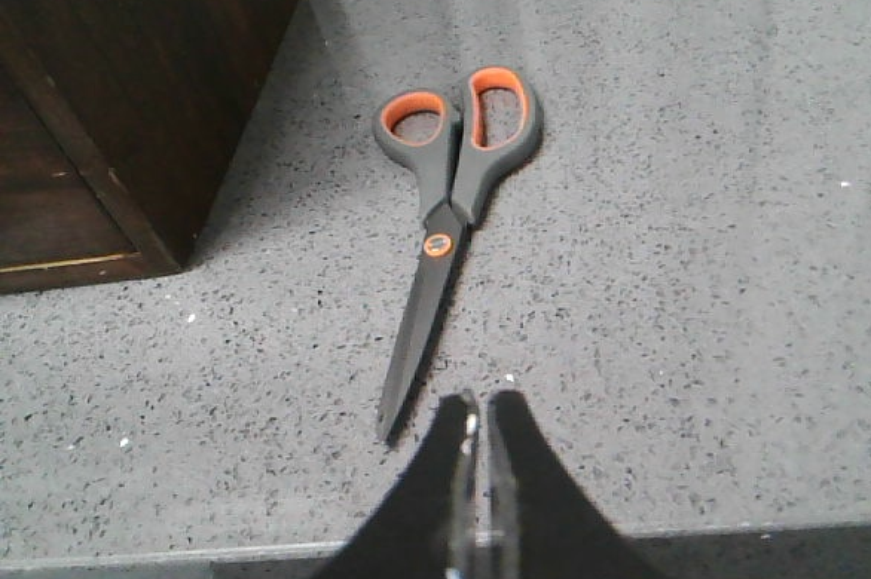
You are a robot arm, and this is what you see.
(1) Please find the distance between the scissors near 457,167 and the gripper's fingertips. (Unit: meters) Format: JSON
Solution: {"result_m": 0.211}
